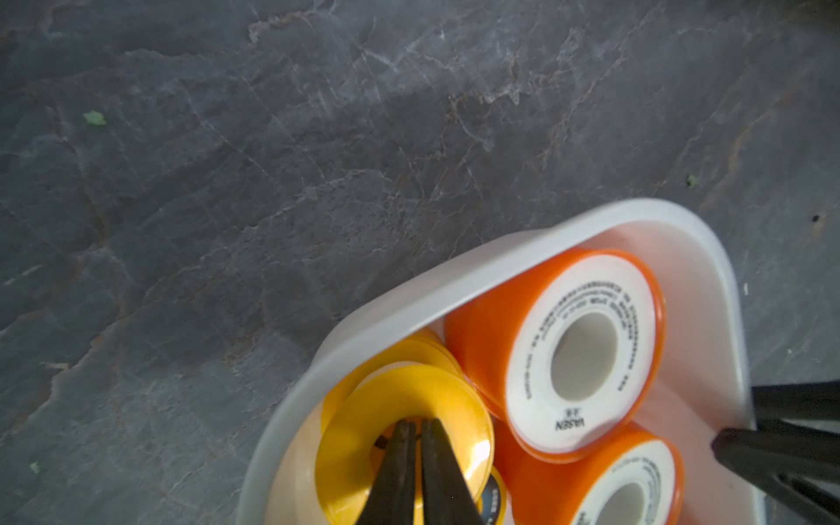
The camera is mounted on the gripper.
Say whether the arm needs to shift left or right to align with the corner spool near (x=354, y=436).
left

